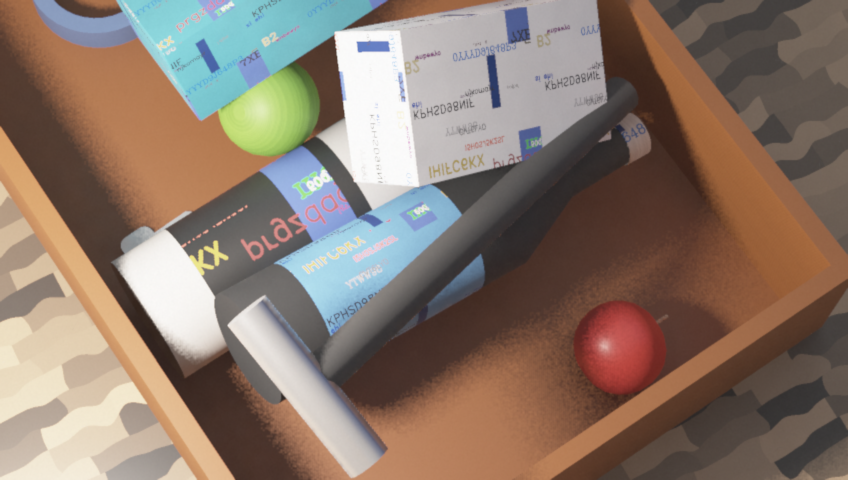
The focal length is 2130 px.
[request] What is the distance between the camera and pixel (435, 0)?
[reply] 1.49 m
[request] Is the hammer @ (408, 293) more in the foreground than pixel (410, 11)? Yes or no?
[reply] Yes
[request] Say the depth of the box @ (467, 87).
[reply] 1.28 m
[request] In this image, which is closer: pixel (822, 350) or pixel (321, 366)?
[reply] Pixel (321, 366)
